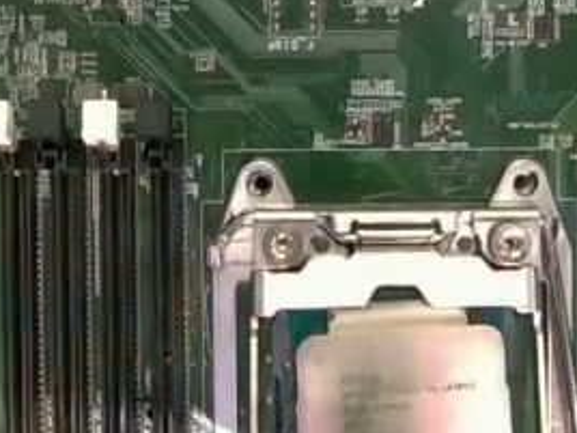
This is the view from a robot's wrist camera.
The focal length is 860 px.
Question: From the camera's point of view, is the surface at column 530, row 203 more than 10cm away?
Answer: Yes

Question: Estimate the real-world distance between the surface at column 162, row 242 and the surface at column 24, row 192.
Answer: 3.0cm

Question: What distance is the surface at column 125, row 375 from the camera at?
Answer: 18.2cm

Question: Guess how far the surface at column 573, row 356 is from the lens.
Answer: 17.9cm

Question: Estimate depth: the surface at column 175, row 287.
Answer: 18.0cm

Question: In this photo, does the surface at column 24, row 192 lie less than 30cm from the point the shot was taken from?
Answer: Yes

